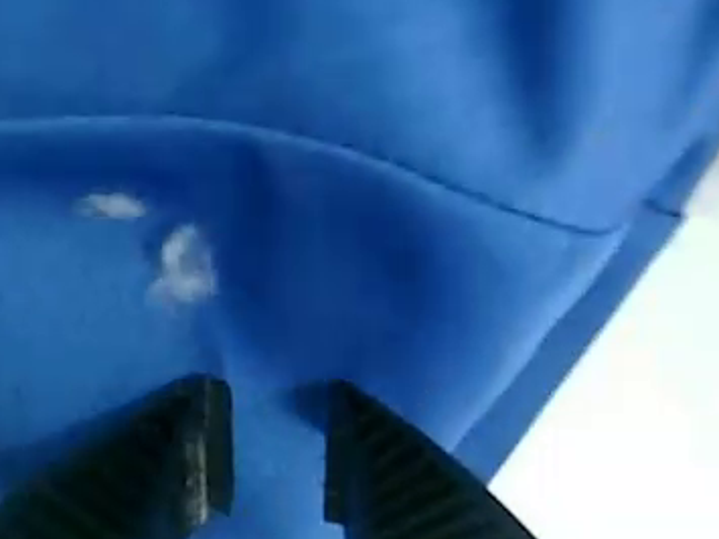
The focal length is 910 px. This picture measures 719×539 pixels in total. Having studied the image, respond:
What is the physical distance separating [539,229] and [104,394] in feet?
0.21

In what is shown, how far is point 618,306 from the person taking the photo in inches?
5.08

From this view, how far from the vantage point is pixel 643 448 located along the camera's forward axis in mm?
139

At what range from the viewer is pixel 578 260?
12.1 cm

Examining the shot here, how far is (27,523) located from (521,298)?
0.220 feet

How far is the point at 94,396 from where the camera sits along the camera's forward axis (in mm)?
128

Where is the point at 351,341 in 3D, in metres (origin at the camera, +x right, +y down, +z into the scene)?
(-0.001, 0.010, 0.127)

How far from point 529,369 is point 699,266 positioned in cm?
2.6

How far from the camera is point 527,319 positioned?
12.4cm

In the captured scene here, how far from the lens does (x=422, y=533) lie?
0.10m

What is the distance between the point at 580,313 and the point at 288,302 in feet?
0.13

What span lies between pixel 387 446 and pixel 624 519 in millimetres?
50

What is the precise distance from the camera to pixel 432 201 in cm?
11.8

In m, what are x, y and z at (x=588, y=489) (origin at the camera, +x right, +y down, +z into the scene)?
(0.035, 0.033, 0.142)

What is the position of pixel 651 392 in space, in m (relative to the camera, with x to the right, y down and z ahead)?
(0.041, 0.018, 0.135)

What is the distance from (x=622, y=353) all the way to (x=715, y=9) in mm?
47

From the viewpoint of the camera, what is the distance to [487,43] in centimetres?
11.2

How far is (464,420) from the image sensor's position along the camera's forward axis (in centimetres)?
13.0
